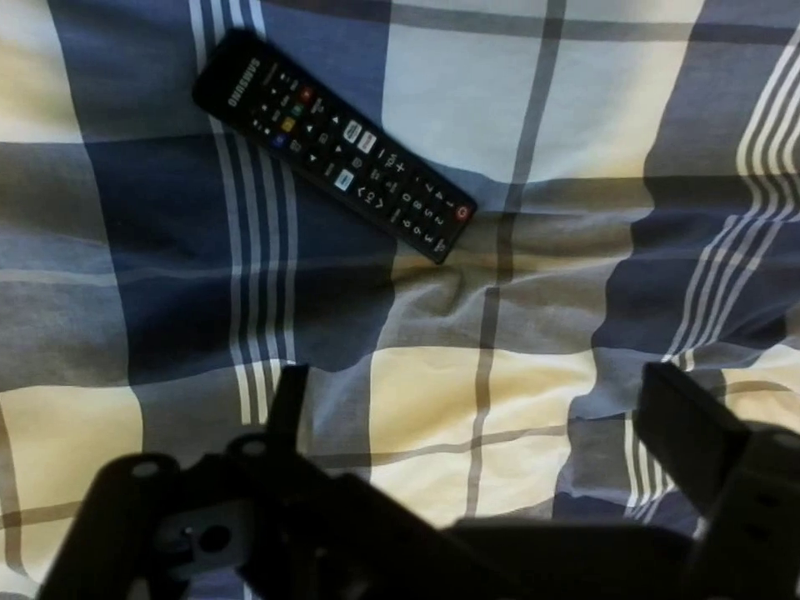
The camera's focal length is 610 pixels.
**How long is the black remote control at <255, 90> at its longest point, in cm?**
15.7

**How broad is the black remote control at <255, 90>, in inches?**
1.6

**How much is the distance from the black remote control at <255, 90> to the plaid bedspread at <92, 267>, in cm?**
12.4

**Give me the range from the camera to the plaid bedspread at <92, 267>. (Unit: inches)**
12.4

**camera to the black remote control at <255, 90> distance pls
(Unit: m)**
0.292

